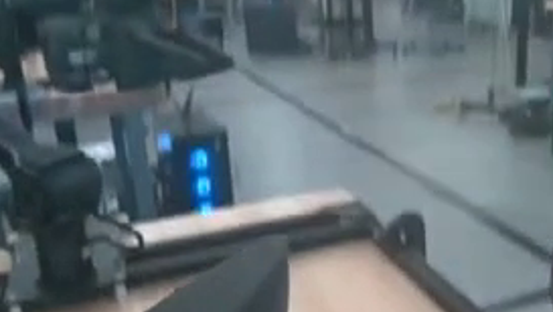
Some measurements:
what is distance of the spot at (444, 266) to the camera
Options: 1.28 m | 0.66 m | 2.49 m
2.49 m
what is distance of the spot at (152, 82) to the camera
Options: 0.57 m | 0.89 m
0.57 m
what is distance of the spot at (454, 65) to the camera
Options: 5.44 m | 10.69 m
5.44 m
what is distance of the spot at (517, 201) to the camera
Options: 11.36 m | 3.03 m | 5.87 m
3.03 m
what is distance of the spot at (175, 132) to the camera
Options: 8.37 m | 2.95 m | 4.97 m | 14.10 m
2.95 m
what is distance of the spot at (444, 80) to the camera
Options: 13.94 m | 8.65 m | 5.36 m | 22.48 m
5.36 m
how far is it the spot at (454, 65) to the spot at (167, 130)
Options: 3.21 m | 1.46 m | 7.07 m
3.21 m
